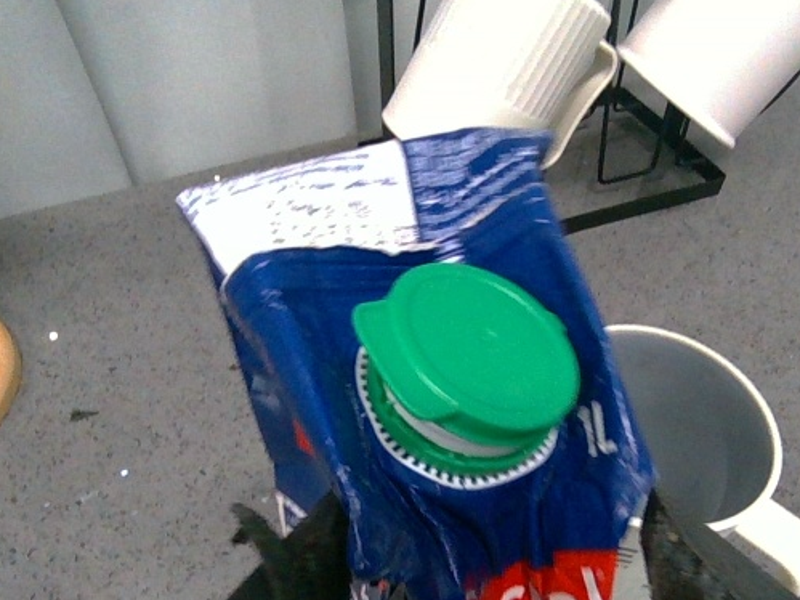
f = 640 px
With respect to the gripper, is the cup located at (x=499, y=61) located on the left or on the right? right
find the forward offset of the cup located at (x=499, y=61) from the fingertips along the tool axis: about 25 centimetres
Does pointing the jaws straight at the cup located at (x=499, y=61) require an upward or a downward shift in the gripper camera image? up
